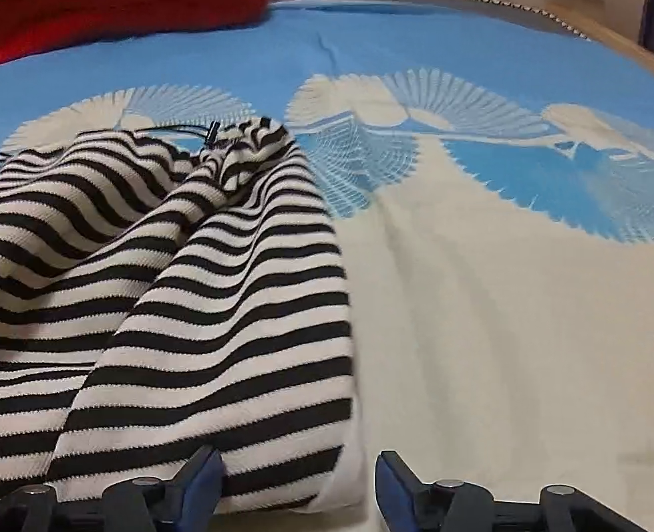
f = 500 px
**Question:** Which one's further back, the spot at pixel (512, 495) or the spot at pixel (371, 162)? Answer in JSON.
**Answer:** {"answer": "spot at pixel (371, 162)"}

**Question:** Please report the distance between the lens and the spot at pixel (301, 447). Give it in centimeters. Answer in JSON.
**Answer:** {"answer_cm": 15.6}

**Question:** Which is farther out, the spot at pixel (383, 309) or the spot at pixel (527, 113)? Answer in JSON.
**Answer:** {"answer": "spot at pixel (527, 113)"}

